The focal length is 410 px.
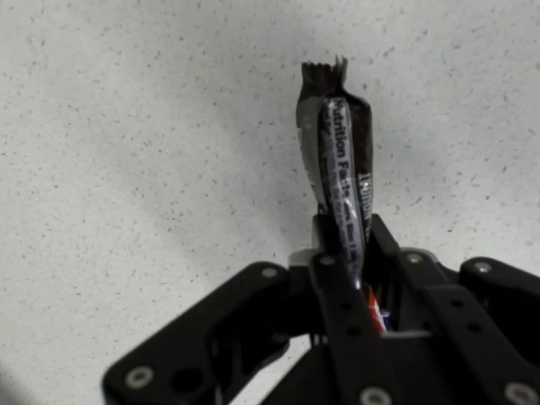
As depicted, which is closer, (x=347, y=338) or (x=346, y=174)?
(x=347, y=338)

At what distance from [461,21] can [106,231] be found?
0.248m

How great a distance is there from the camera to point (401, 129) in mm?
202

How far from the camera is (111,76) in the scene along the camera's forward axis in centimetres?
23.9

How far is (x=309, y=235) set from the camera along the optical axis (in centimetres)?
24.2

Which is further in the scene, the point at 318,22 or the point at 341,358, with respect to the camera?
the point at 318,22

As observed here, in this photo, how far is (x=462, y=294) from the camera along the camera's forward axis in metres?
0.100

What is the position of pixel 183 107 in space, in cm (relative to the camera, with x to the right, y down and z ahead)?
(-4.9, -5.4, 23.3)

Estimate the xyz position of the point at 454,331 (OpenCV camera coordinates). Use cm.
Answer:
(3.9, 2.7, 8.6)

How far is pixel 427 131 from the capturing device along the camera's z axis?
0.653 feet

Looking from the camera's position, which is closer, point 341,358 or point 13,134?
point 341,358

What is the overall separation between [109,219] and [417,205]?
0.656ft

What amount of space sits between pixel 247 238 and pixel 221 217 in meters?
0.021

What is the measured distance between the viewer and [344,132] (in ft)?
0.443

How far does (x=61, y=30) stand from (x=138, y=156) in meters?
0.082

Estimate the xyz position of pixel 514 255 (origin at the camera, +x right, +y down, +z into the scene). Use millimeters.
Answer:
(126, 27, 210)

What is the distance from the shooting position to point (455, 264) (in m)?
0.222

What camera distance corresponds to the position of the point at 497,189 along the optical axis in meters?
0.200

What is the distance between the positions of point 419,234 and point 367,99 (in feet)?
0.257

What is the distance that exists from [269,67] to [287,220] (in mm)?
87

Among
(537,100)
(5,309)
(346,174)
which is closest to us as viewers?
(346,174)

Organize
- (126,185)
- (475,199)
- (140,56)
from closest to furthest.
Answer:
(475,199)
(140,56)
(126,185)

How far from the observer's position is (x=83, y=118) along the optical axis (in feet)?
0.841
